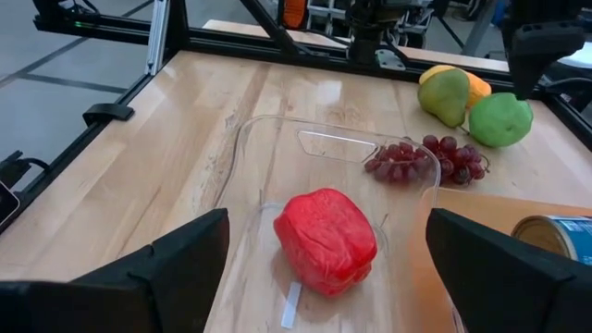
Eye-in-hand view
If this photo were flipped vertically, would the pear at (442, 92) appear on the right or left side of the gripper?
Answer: right
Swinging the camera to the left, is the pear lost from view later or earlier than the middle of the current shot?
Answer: earlier
